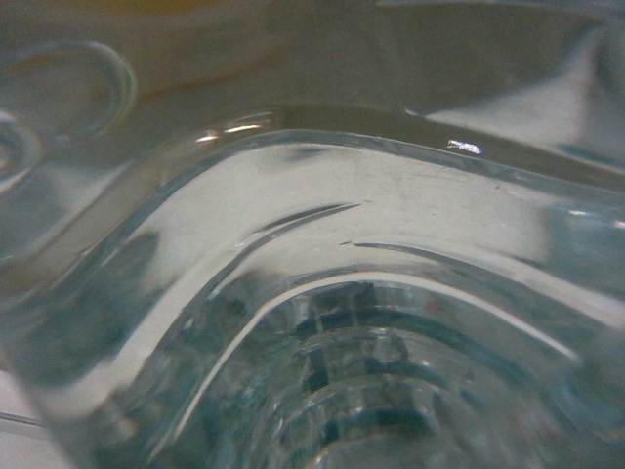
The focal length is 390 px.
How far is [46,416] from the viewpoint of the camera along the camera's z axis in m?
0.17

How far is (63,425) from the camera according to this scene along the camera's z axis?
0.539ft
